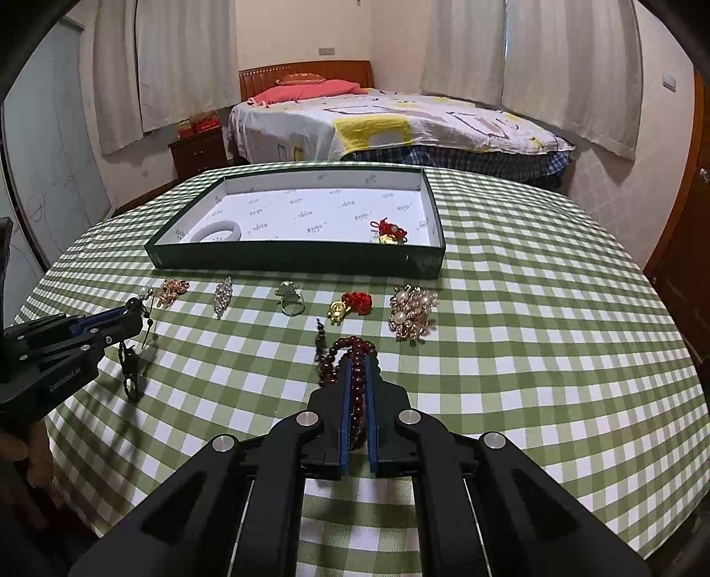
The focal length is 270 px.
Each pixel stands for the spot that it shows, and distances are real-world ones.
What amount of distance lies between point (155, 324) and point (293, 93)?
2.150 meters

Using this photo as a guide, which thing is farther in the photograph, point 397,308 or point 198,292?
point 198,292

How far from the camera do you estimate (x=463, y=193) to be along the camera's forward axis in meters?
0.389

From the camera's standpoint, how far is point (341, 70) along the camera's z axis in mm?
2018

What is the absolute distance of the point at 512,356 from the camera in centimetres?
17.5

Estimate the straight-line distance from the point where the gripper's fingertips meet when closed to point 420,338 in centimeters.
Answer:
7.8

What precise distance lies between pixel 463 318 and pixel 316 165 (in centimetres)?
48.7

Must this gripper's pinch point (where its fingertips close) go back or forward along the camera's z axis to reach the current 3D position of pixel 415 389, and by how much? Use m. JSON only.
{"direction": "forward", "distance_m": 0.035}

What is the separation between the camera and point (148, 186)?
1813mm

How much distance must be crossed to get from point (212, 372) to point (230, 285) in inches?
3.51

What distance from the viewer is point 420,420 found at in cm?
6.8

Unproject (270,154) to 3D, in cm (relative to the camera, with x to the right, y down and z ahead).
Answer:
(-37.4, -60.4, 100.1)

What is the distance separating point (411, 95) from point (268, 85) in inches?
50.22

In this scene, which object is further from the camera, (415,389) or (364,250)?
(364,250)

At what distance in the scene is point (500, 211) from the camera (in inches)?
13.51

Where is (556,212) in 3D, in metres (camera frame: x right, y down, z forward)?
(0.341, -0.146, 0.362)

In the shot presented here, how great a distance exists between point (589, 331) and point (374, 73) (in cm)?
307.3

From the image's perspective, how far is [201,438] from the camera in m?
0.136

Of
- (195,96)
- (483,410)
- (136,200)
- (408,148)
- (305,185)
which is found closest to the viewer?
(483,410)

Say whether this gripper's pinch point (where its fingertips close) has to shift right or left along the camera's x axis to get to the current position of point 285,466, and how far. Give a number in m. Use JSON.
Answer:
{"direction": "left", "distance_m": 0.018}

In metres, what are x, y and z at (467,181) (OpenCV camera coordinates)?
(0.212, -0.226, 0.470)

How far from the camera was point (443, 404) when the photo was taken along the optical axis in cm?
15.5

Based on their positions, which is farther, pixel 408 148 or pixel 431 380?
pixel 408 148

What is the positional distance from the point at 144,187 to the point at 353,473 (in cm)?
282.1

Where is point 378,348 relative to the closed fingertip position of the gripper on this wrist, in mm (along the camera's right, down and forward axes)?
(13, 0, 59)

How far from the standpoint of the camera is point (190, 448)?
0.425 feet

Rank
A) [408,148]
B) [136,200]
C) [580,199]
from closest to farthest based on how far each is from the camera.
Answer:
[408,148], [580,199], [136,200]
